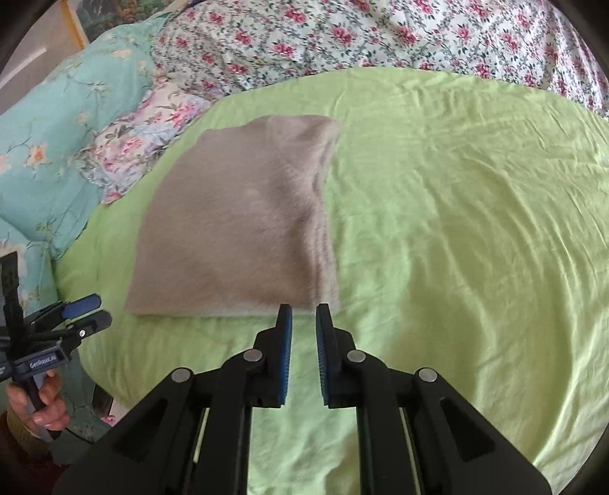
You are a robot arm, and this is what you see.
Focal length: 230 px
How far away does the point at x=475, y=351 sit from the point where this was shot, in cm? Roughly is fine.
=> 12 centimetres
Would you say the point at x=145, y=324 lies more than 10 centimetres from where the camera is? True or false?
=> true
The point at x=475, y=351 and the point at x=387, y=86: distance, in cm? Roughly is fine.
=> 47 centimetres
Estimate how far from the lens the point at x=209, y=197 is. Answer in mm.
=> 230 millimetres
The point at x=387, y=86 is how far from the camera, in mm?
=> 355 millimetres
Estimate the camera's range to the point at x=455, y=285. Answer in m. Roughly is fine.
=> 0.16 metres
